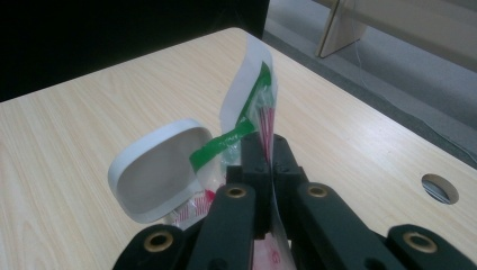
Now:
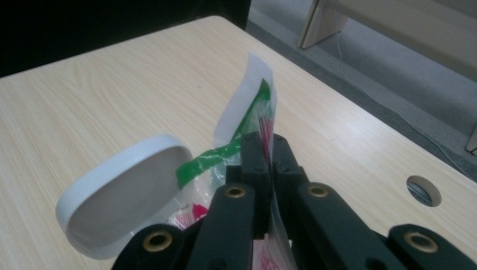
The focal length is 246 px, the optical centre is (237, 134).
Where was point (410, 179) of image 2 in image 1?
[425, 177]
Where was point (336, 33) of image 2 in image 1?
[355, 41]
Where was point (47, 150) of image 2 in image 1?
[87, 146]
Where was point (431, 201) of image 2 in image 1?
[448, 199]
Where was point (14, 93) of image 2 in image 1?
[60, 99]
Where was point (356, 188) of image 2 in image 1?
[369, 184]
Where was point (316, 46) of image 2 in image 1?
[335, 55]
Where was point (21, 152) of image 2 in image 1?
[66, 148]
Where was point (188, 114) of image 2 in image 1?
[209, 115]
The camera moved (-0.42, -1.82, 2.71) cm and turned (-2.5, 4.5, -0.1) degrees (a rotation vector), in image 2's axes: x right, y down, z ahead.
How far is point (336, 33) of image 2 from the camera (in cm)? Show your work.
In image 1: (355, 41)
Lens distortion: small
With the camera's turn undone = (355, 41) rotated by (2.5, -4.5, 0.1) degrees = (334, 32)
Shift in x = 334 - 336 = -2 px, too small to triangulate
Estimated depth ≈ 184.5 cm
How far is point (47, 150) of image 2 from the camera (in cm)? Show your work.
In image 1: (87, 146)
Lens distortion: small
With the camera's turn undone = (87, 146) rotated by (2.5, -4.5, 0.1) degrees = (59, 135)
Shift in y = 135 - 150 = -15 px
Pixels from centre = 135 - 134 = 1 px
Depth = (focal length * move down - pixels from centre * move ahead) / shift = (246 * (-1.82) - 1 * 2.71) / (-15) = (-447.72 - 2.71) / (-15) = -450.43 / (-15) = 30.0 cm
